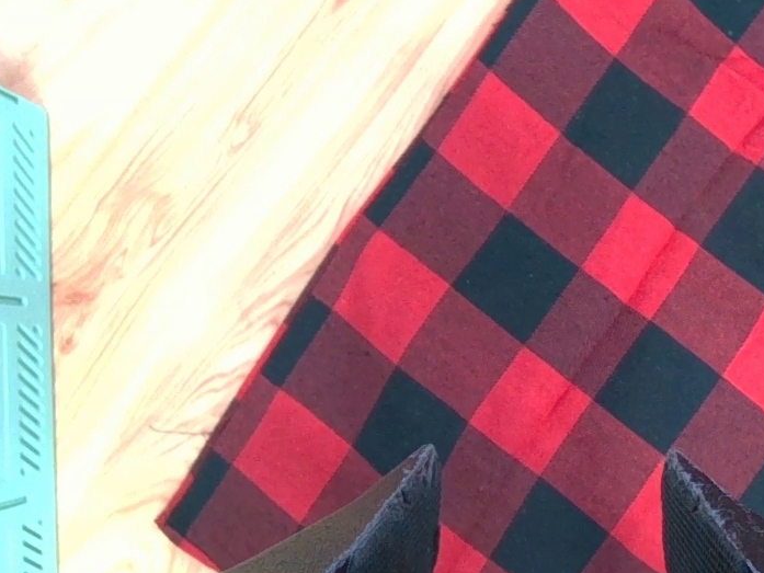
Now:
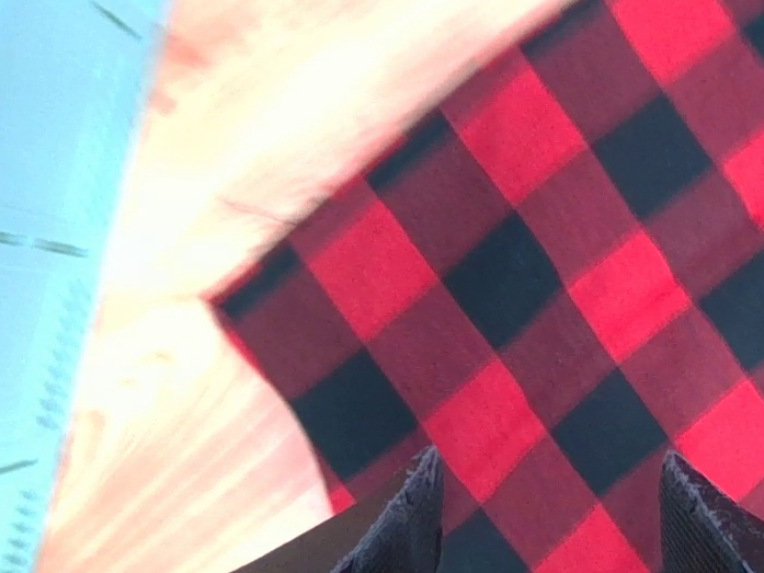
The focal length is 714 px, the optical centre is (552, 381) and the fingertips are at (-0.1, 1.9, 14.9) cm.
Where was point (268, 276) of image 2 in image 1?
[200, 481]
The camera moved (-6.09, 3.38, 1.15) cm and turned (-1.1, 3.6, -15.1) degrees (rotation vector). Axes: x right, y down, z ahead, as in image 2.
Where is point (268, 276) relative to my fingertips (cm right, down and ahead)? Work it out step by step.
Match in image 1: (200, 481)
Lens distortion: small
Without the rotation = (200, 481) rotated by (1.1, -3.6, 15.1) degrees = (131, 366)
Shift in x = 131 - 268 = -137 px
Pixels from centre = 131 - 552 = -421 px
Depth = (focal length * move right - pixels from centre * move ahead) / shift = (714 * (-6.09) - (-421) * 1.15) / (-137) = (-4348.26 - (-484.15)) / (-137) = -3864.11 / (-137) = 28.2 cm
Right of the camera = (x - centre x) * depth / focal length = (268 - 552) * 28.2 / 714 = -11.2 cm
Down from the camera = (y - centre y) * depth / focal length = (276 - 381) * 28.2 / 714 = -4.1 cm
Offset = (right, down, depth) - fingertips = (-11.2, -4.1, 28.2) - (-0.1, 1.9, 14.9) = (-11.1, -6.0, 13.3) cm
Between the fingers? no
